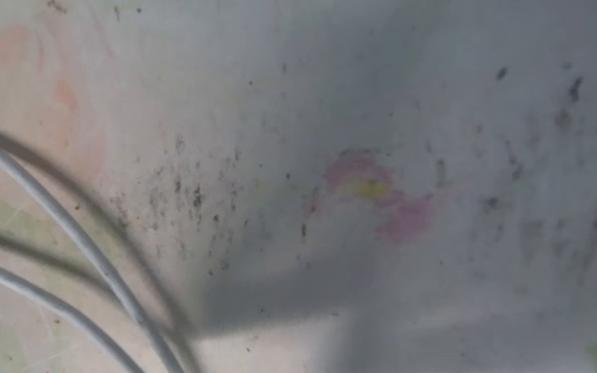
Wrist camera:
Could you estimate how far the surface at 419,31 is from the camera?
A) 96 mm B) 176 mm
A)

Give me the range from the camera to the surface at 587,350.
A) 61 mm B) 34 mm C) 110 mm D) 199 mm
C)

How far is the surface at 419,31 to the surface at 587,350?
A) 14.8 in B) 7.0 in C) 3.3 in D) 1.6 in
C)

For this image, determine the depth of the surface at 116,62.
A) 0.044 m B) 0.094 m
B)

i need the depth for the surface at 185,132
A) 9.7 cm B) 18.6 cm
A)

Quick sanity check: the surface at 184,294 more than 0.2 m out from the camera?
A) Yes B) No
B)

